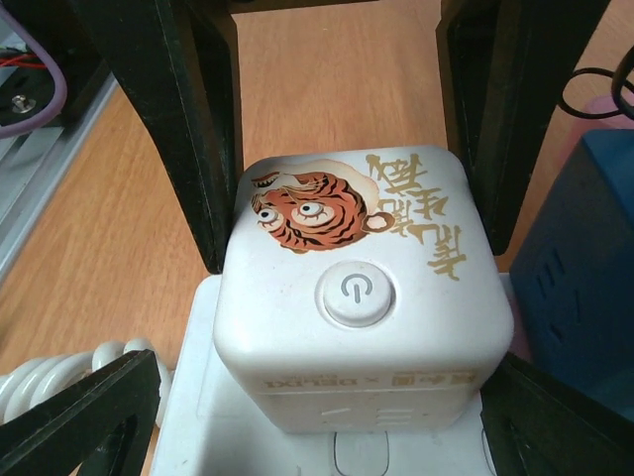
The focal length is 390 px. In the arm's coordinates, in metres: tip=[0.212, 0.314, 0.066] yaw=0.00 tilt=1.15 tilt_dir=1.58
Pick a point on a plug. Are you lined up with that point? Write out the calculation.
Plug: at (363, 268)
Where the gripper would land if lowered straight down: (316, 373)
Offset right in the image ≈ 0.009 m
Offset up in the image ≈ 0.008 m
Image right, in the arm's axes = (cos(yaw), sin(yaw)) = (cos(0.00), sin(0.00)) = (1.000, 0.000)
Image up, in the arm's axes = (-sin(yaw), cos(yaw)) = (0.000, 1.000)
Move = offset right × image right + offset up × image up = 0.009 × (1.000, 0.000) + 0.008 × (0.000, 1.000) = (0.009, 0.008) m
Target = tip + move = (0.212, 0.314) + (0.009, 0.008) = (0.221, 0.322) m
Length of the move = √(0.009² + 0.008²) = 0.012 m
Lined up (within 0.02 m)? 0.012 < 0.02, so yes
